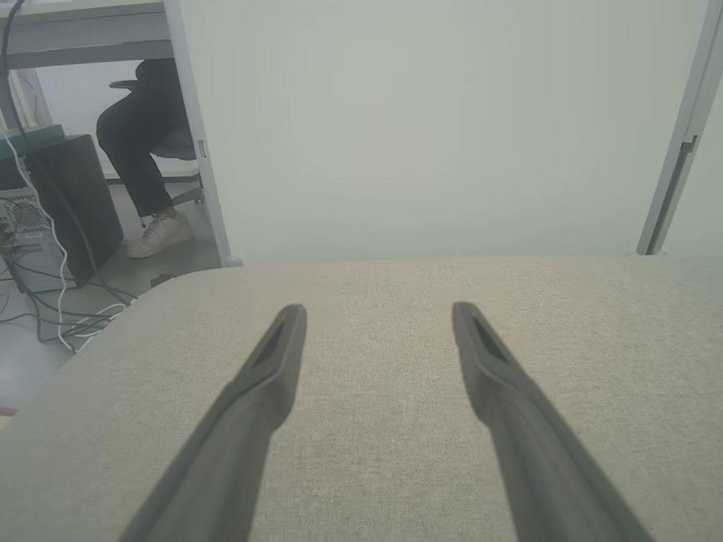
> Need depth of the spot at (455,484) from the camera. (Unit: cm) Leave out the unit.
22.4
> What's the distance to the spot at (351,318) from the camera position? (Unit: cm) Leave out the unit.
38.6
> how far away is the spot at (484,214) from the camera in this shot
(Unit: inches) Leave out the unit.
32.1
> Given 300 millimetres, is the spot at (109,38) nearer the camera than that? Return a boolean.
False
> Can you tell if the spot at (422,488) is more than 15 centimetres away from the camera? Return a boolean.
True
